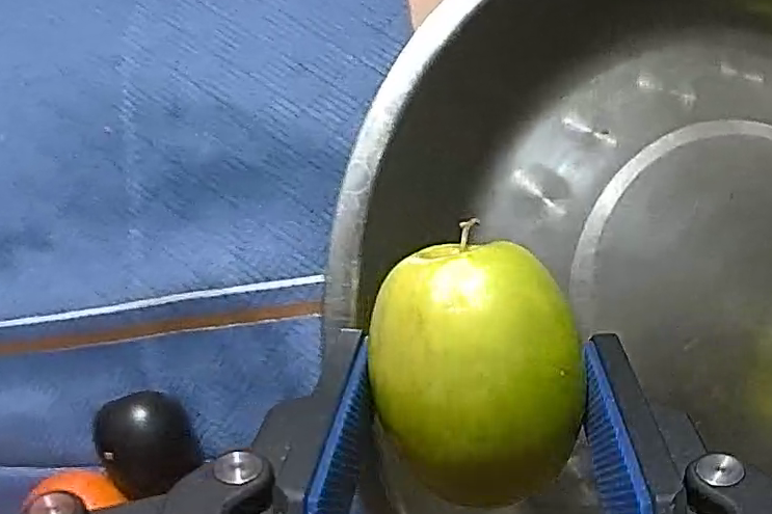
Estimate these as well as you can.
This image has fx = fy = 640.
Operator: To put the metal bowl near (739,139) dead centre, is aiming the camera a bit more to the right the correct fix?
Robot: yes
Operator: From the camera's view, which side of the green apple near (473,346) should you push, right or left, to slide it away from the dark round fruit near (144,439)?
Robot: left
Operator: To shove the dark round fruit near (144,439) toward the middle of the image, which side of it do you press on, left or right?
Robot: left
